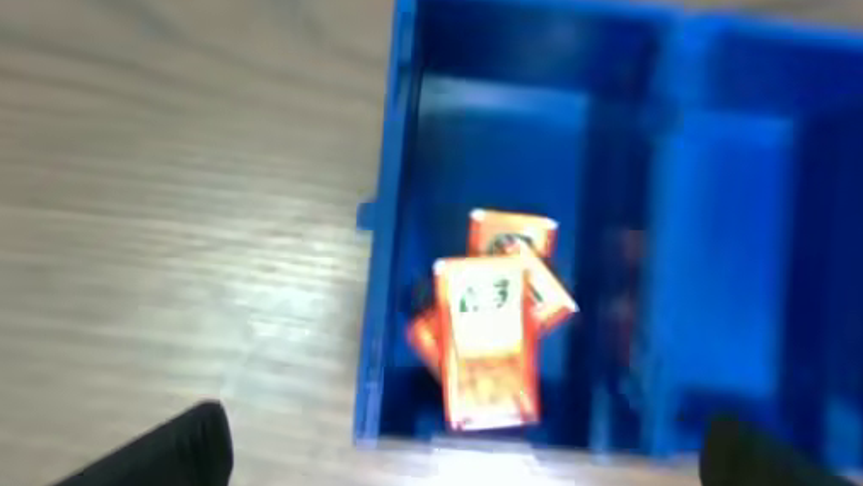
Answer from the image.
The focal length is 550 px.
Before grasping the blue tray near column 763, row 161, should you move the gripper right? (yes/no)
yes
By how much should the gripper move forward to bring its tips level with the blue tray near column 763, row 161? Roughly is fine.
Something like 21 cm.
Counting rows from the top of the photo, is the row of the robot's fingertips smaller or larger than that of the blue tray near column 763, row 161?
The row number is larger for the robot's fingertips.
